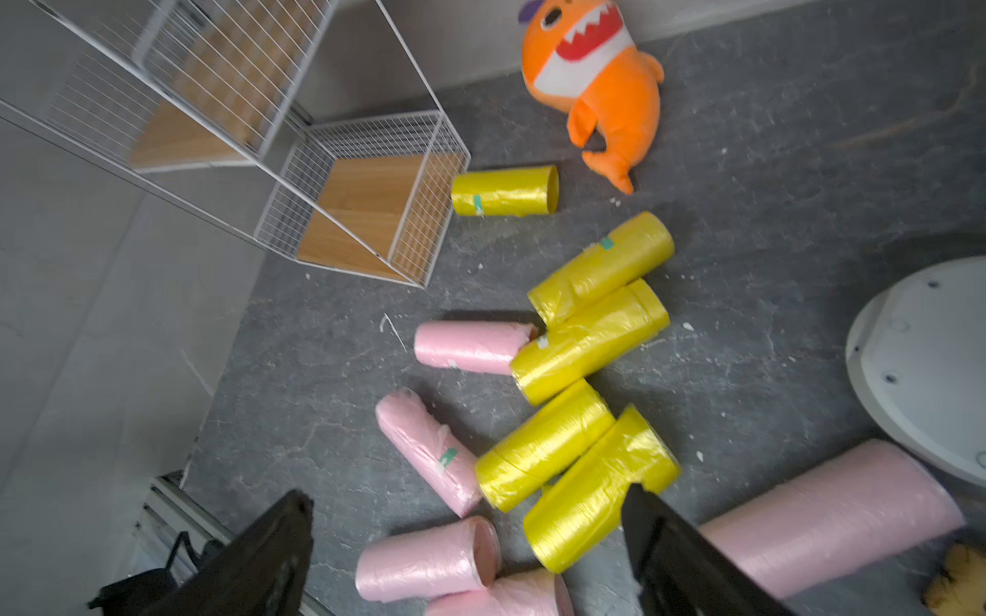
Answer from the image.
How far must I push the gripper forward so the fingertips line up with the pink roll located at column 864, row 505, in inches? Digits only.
3.4
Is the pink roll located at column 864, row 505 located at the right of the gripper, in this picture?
Yep.
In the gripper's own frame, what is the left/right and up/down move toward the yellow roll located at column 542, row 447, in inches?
right: 2.2 / down: 5.9
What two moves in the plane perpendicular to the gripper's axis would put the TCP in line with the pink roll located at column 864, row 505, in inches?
right: 9.9 / down: 4.7
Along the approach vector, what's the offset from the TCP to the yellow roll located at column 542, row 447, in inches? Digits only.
6.2
